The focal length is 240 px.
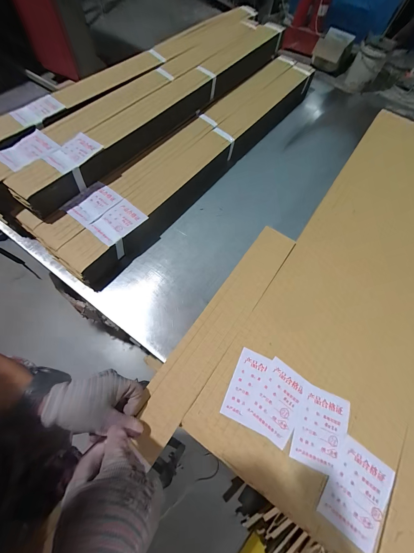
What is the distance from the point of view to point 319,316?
44.6 cm

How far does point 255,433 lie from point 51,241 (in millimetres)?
491

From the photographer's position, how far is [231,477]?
102.5 cm

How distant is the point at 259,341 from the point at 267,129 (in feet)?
2.291

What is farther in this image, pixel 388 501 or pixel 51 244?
pixel 51 244

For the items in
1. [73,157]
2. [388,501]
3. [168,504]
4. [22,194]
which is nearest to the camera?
[388,501]

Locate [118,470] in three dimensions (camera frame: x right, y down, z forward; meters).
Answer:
(-0.081, 0.177, 0.215)

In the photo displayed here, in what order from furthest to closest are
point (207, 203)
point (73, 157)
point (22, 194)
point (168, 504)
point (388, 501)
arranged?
point (168, 504), point (207, 203), point (73, 157), point (22, 194), point (388, 501)

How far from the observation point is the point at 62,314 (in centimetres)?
127.6

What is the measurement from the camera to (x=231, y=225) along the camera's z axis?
0.575 metres

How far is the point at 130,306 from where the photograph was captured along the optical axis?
48.1 centimetres

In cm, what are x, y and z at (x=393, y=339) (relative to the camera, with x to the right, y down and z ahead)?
(35.4, 11.9, 44.6)

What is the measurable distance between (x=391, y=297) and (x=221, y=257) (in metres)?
0.360

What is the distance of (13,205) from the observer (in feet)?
1.532

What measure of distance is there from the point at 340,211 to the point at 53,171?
1.945 ft

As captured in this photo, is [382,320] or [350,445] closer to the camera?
[350,445]

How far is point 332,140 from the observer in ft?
2.566

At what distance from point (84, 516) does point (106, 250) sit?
1.240 ft

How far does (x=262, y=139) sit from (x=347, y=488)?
2.754ft

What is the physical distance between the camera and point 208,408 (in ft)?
1.168

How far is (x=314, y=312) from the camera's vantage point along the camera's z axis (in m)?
0.445

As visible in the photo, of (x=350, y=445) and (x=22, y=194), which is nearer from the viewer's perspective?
(x=350, y=445)

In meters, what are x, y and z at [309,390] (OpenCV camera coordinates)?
(0.164, 0.183, 0.378)
